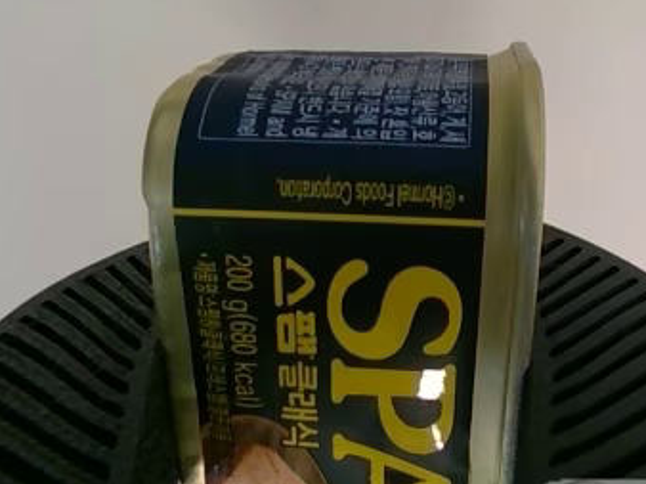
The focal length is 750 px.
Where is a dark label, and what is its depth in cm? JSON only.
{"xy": [356, 125], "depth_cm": 9.1}
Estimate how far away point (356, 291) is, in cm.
9.3
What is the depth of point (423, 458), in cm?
10.1
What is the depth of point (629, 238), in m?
0.332
